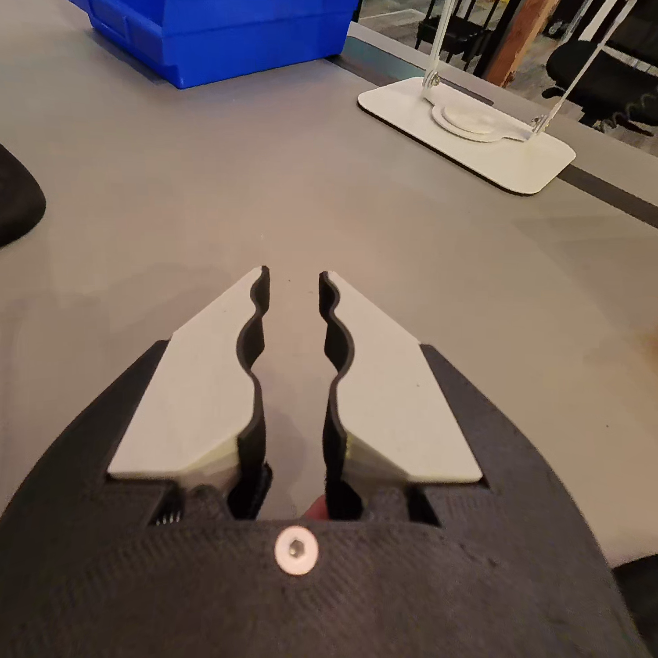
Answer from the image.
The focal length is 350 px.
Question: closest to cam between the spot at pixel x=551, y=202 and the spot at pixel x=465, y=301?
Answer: It looks like the spot at pixel x=465, y=301 is nearer.

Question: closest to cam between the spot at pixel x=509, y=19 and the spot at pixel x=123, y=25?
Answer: It looks like the spot at pixel x=123, y=25 is nearer.

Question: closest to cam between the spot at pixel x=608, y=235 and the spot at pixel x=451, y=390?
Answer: It looks like the spot at pixel x=451, y=390 is nearer.

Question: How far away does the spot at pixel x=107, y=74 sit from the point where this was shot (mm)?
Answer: Approximately 331 millimeters.

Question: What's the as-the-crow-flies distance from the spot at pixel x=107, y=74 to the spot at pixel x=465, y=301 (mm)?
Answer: Approximately 415 millimeters.

